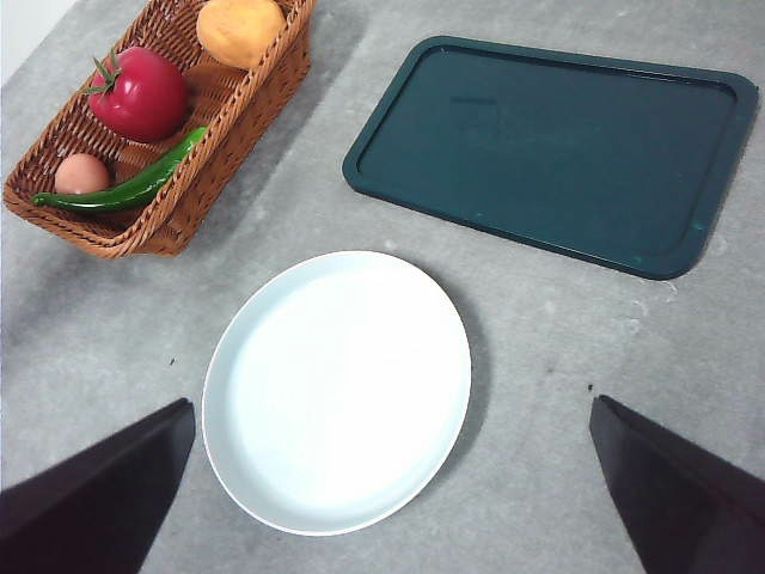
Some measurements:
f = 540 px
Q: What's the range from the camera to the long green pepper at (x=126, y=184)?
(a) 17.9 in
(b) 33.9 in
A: (a)
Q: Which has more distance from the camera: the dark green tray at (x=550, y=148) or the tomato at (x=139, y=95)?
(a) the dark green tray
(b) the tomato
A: (b)
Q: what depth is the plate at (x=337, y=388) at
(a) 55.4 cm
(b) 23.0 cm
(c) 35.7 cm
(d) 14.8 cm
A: (c)
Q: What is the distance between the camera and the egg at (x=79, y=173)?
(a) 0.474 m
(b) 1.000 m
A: (a)
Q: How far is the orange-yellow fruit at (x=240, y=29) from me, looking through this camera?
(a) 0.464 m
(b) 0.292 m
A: (a)
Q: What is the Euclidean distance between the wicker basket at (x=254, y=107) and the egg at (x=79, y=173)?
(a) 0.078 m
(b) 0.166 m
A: (b)
